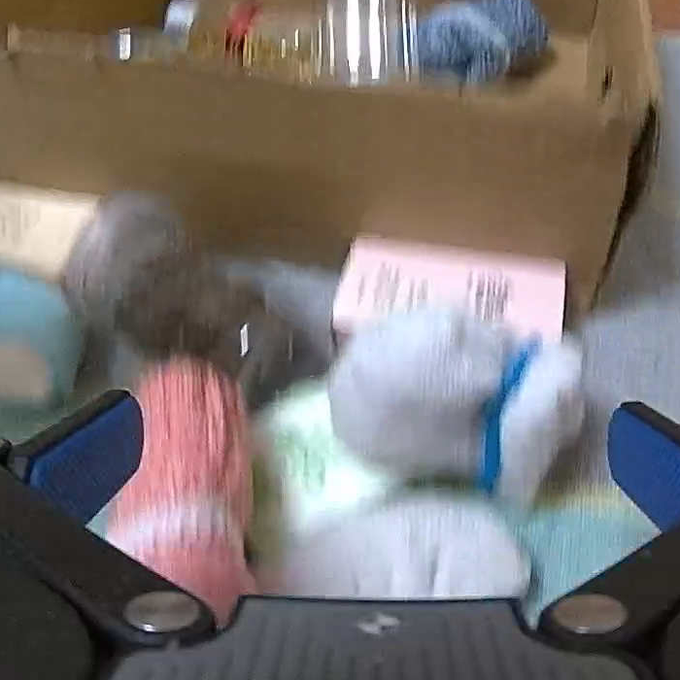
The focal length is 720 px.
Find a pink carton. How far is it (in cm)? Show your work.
Position in the image: (390, 276)
Edge pixels: (338, 287), (565, 289)
Apparent size = √((565 − 338)² + (289 − 287)²) = 227 px
True size ≈ 8.2 cm
Distance from the camera = focal length × true size ÷ apparent size = 720 × 8.2 ÷ 227 = 26.0 cm
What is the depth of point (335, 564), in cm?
18.4
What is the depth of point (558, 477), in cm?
23.3
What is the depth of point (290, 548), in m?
0.20
